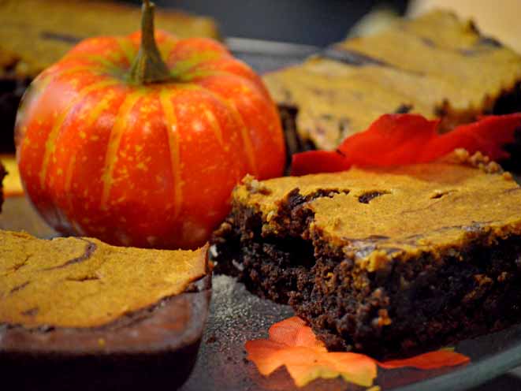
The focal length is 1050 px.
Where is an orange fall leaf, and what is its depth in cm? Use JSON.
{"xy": [325, 363], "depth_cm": 20.0}
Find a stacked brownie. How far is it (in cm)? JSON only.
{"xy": [411, 84], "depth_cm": 28.7}
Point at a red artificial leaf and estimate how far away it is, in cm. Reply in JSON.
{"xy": [412, 143], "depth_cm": 24.4}
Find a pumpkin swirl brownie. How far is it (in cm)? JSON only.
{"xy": [401, 251], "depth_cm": 19.4}
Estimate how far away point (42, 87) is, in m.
0.244
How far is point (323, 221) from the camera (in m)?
0.209
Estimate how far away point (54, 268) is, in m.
0.201
